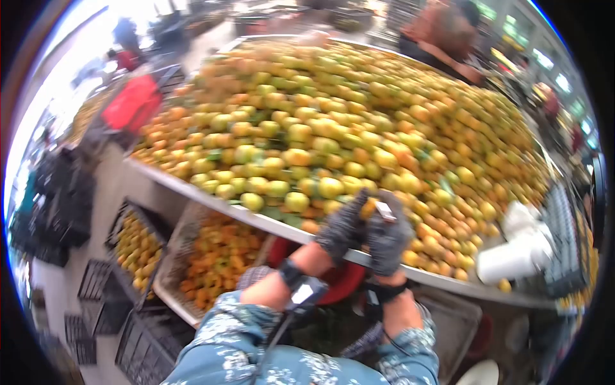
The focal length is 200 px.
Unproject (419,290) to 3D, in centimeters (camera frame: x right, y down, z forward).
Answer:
(36.0, 27.5, 51.1)

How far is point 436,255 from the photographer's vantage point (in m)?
0.400

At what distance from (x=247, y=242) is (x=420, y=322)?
60.0 centimetres

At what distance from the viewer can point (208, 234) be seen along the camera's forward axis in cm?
68.3

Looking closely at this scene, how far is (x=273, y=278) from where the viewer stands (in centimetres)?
31.0

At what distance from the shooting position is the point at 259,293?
0.294 m

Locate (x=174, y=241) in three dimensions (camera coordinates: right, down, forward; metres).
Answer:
(-0.490, 0.138, 0.606)

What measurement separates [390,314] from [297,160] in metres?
0.380

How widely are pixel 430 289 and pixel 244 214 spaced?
595 mm

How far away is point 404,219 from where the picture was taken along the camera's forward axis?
28.5 centimetres

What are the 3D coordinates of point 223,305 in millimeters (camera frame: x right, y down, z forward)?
(-144, 175, 289)

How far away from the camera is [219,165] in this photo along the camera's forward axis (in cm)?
49.4

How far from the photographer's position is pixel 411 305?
0.285m

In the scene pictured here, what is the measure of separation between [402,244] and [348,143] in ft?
0.945

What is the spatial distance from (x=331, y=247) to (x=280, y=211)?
198 mm

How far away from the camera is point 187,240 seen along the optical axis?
2.143 ft

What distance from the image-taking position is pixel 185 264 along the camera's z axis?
0.708 meters
